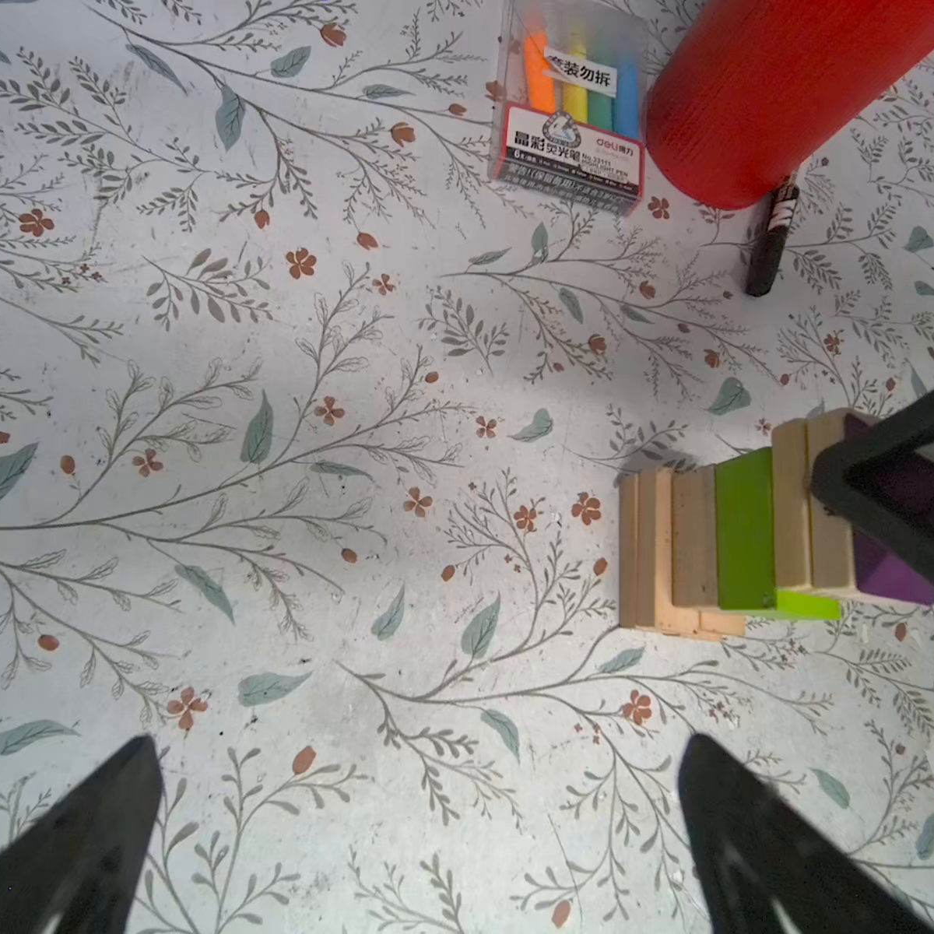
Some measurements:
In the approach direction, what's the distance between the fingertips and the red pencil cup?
0.281 m.
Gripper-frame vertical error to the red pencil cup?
Up 0.128 m.
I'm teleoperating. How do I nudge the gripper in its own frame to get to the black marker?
Right 0.231 m / up 0.057 m / forward 0.300 m.
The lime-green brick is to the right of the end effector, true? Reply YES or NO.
YES.
